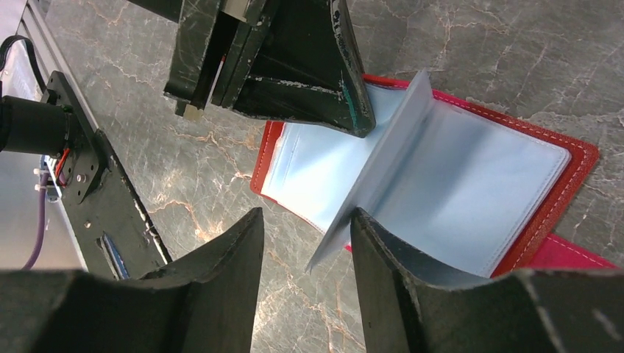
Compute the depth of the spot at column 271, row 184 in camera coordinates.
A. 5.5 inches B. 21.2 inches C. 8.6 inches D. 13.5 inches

C.

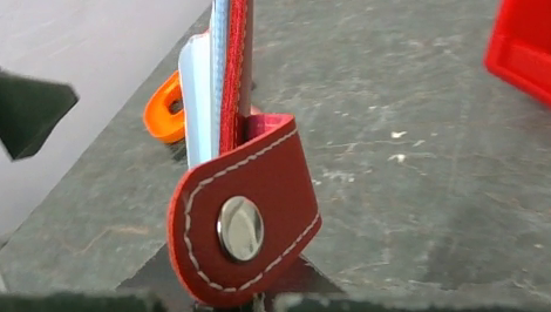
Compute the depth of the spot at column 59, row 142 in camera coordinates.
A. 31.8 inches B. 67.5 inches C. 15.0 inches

A.

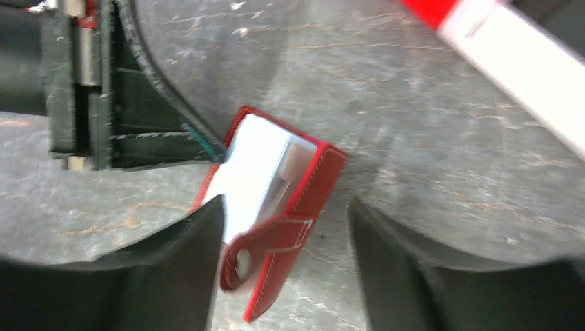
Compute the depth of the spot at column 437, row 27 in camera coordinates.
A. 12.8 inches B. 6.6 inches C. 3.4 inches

B.

